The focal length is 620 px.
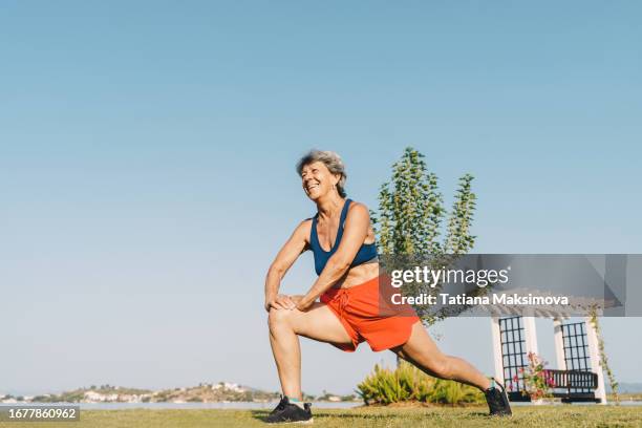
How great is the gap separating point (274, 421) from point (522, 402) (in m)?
10.5

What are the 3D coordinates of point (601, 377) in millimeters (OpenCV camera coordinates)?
(6438, 3742, 14211)

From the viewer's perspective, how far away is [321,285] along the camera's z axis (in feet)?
14.5

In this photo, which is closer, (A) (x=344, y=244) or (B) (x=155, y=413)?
(A) (x=344, y=244)

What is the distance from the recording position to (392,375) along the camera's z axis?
1073cm

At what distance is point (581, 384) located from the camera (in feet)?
47.6

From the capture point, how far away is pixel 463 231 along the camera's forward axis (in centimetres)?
1298

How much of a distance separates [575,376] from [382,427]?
1224 cm

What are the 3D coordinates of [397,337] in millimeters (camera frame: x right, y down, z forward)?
(550, 892, 4480)

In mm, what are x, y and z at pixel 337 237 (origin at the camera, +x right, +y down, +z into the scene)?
(121, 176, 4609)

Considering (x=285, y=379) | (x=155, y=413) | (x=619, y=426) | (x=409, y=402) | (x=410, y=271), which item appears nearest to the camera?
(x=619, y=426)

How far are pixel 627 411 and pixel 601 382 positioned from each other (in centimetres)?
954

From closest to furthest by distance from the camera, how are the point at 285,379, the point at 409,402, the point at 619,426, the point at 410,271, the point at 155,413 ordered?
the point at 619,426
the point at 285,379
the point at 155,413
the point at 409,402
the point at 410,271

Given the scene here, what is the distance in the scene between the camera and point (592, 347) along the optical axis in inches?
559

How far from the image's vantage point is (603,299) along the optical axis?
13.0 meters

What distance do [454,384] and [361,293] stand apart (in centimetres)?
664

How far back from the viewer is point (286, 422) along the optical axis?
4293 mm

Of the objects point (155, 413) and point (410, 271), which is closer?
point (155, 413)

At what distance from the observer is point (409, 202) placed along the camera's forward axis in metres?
13.0

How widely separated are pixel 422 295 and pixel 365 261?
8121 millimetres

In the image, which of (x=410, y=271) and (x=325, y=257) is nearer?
(x=325, y=257)

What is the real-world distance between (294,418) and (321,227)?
4.70 ft

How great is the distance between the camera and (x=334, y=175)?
4820 millimetres
